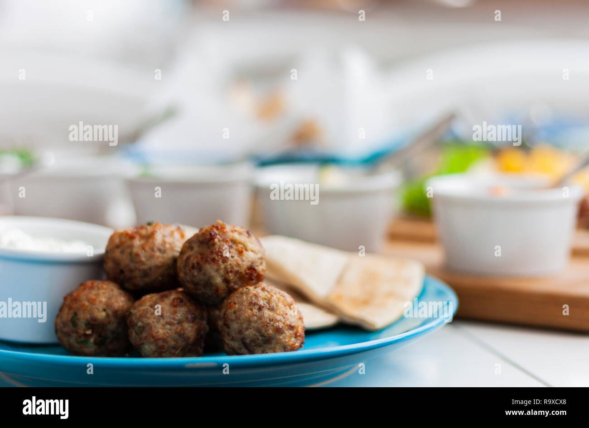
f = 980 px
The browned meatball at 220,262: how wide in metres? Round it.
0.04 meters.
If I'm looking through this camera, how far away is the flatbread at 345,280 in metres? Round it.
0.51 meters.
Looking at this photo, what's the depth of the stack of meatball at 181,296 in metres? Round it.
0.43 meters.
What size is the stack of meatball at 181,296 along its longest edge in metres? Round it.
0.10 meters.
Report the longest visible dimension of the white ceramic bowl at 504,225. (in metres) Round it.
0.08 meters.
